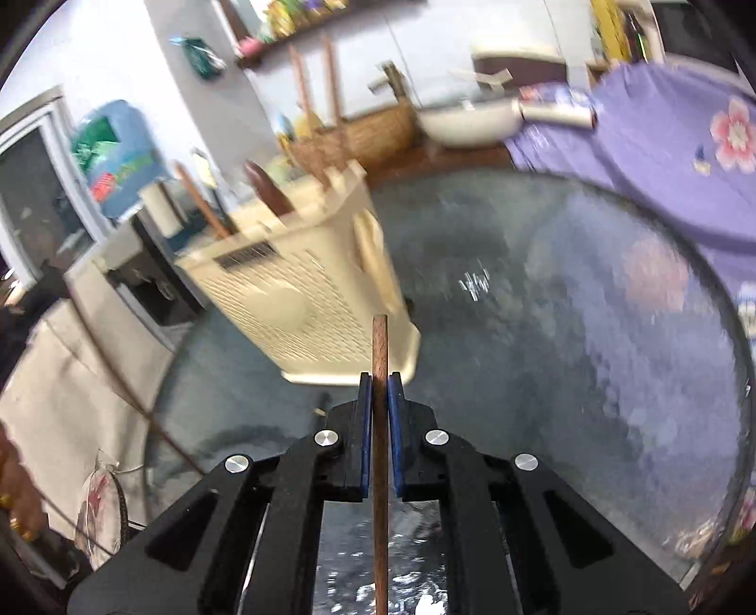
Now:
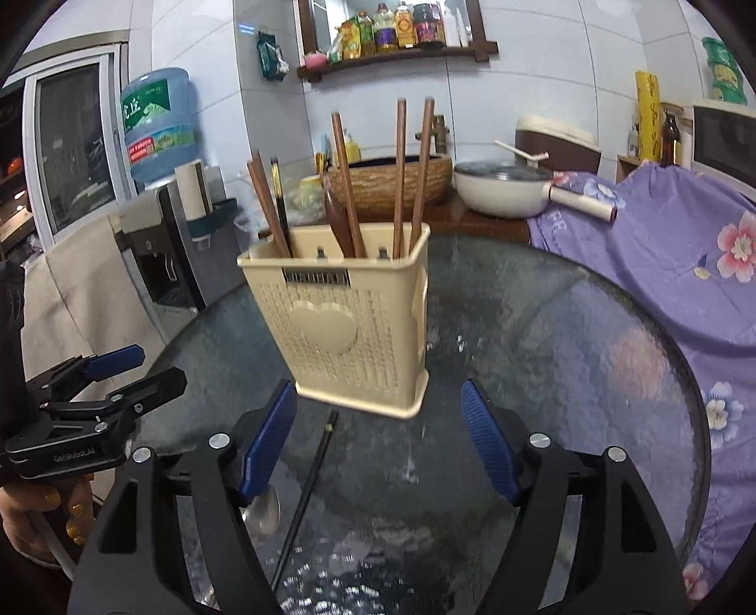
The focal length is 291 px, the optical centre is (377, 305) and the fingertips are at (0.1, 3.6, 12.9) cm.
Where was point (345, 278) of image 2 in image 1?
[269, 249]
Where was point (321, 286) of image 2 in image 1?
[251, 266]
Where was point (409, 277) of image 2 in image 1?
[340, 230]
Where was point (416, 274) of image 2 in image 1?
[352, 225]
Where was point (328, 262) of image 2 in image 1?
[248, 238]
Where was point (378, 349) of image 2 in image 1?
[335, 316]
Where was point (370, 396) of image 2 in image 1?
[354, 368]
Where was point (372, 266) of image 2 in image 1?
[292, 228]
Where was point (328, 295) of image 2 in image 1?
[262, 272]
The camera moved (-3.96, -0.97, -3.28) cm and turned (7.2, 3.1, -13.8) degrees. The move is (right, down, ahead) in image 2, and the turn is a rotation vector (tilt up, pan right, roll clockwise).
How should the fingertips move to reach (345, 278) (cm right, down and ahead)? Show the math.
Match in image 1: (269, 249)
Lens distortion: small
With the camera's turn undone = (269, 249) rotated by (-7.2, -3.1, 13.8) degrees = (266, 259)
Parallax in x = 266 - 345 = -79 px
Pixels from centre = 266 - 377 = -111 px
Depth = (focal length × move right - pixels from centre × move ahead) / parallax = (291 × (-3.96) - (-111) × (-3.28)) / (-79) = (-1152.36 - 364.08) / (-79) = -1516.44 / (-79) = 19.2 cm
Right of the camera = (x - centre x) × depth / focal length = (345 - 377) × 19.2 / 291 = -2.1 cm
Down from the camera = (y - centre y) × depth / focal length = (278 - 305) × 19.2 / 291 = -1.8 cm
Offset = (right, down, depth) - fingertips = (-2.1, -1.8, 19.2) - (0.1, 3.6, 12.9) = (-2.2, -5.4, 6.3) cm
Would the fingertips close on that exact spot? no
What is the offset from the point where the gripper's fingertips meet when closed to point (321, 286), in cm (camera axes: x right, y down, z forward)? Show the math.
Match in image 1: (251, 266)
Lens distortion: small
With the camera's turn undone = (251, 266) rotated by (-7.2, -3.1, 13.8) degrees = (243, 271)
Parallax in x = 243 - 321 = -78 px
Pixels from centre = 243 - 377 = -134 px
Depth = (focal length × move right - pixels from centre × move ahead) / parallax = (291 × (-3.96) - (-134) × (-3.28)) / (-78) = (-1152.36 - 439.52) / (-78) = -1591.88 / (-78) = 20.4 cm
Right of the camera = (x - centre x) × depth / focal length = (321 - 377) × 20.4 / 291 = -3.9 cm
Down from the camera = (y - centre y) × depth / focal length = (286 - 305) × 20.4 / 291 = -1.3 cm
Offset = (right, down, depth) - fingertips = (-3.9, -1.3, 20.4) - (0.1, 3.6, 12.9) = (-4.0, -4.9, 7.5) cm
Would the fingertips close on that exact spot? no
